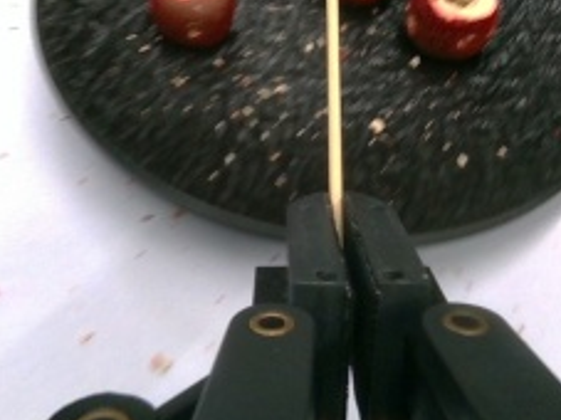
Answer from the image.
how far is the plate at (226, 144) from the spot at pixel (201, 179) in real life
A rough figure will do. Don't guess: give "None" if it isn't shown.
approx. 0.02m

